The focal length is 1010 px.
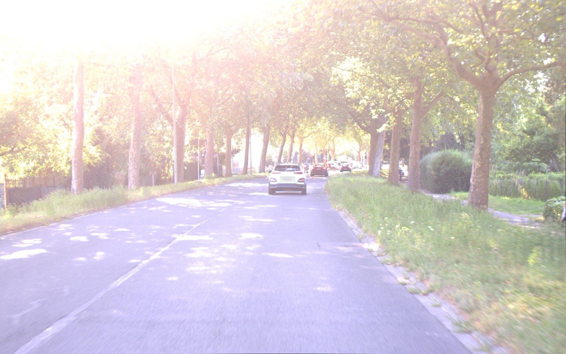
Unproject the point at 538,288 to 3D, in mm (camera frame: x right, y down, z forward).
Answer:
(2781, 1238, 10928)

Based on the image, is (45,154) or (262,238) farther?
(45,154)

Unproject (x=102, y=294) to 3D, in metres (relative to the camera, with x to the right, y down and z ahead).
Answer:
(-2.11, 1.42, 11.92)

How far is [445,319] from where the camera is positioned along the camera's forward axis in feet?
33.1

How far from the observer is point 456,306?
10.7m

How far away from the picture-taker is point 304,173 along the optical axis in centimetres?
4759

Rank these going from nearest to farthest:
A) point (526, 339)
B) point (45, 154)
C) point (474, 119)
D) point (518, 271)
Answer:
point (526, 339) < point (518, 271) < point (474, 119) < point (45, 154)

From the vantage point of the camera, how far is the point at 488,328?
9072 mm

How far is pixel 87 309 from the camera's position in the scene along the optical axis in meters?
10.8

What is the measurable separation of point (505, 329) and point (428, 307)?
2.17 m

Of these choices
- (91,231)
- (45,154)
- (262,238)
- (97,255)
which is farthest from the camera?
(45,154)

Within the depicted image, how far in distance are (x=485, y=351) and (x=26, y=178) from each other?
164 feet

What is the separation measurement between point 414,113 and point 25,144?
2101cm

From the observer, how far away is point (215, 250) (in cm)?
1793

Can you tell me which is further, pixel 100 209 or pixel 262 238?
pixel 100 209

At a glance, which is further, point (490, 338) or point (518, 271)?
point (518, 271)

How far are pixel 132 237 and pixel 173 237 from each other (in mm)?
843

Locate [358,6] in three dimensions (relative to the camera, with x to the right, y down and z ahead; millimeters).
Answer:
(2166, -4618, 28243)

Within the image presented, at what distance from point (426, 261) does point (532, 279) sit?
109 inches

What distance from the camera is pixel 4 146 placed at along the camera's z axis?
5322 cm

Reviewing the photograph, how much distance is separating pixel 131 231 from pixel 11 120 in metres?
32.1

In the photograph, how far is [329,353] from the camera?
27.3 feet

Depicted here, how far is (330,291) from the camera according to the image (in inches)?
481
